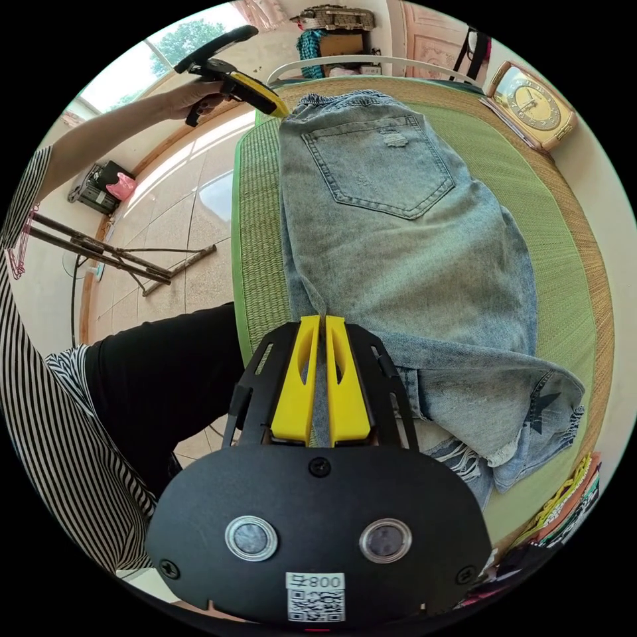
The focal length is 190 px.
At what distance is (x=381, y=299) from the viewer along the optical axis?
0.18 metres

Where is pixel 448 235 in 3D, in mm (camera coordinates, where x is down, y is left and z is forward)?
(-102, -151, 168)

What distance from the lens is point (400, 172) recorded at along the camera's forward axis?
0.19 metres

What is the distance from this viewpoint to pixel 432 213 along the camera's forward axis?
0.18 meters

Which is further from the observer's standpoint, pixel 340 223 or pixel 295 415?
pixel 340 223

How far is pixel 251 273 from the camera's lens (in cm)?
21.4

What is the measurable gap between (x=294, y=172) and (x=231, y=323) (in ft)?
0.72

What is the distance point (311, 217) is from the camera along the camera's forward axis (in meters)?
0.20

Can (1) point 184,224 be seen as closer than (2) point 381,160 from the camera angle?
No

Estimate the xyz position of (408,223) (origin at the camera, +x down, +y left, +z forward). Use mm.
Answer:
(-116, -106, 182)

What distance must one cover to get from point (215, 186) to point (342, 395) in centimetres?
152.8

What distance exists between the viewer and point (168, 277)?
929mm

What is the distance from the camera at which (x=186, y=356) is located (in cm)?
18.7

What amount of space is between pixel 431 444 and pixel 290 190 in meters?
0.35

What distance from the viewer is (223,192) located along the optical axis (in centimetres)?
95.4

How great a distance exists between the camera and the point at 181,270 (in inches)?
37.02

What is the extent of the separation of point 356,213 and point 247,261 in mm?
146

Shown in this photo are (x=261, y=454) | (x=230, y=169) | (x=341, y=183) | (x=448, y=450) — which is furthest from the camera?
(x=230, y=169)

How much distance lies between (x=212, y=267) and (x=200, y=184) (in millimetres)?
834

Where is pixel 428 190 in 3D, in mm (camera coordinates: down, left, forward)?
(-174, -146, 180)

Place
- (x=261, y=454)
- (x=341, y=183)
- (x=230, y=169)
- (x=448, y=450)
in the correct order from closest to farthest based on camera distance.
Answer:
(x=261, y=454) → (x=448, y=450) → (x=341, y=183) → (x=230, y=169)

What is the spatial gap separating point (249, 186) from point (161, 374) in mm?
297
